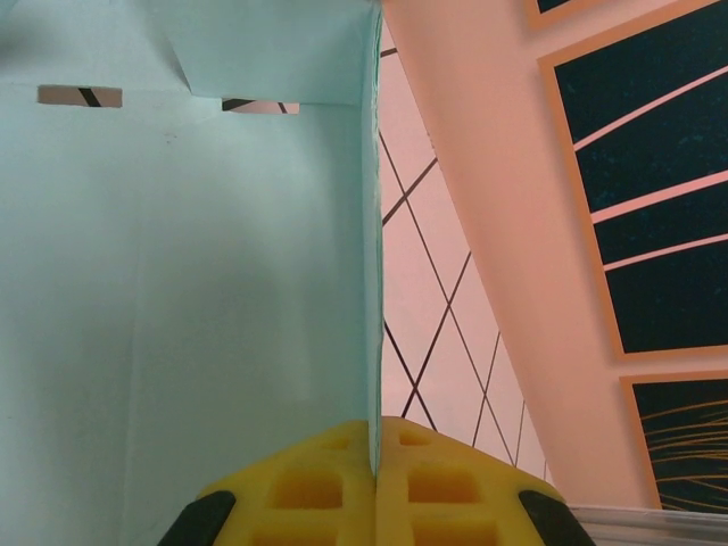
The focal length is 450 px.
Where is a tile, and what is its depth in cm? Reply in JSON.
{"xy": [430, 201], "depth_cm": 38.3}
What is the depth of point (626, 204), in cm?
41.0
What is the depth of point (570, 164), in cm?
41.1
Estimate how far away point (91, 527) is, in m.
0.12
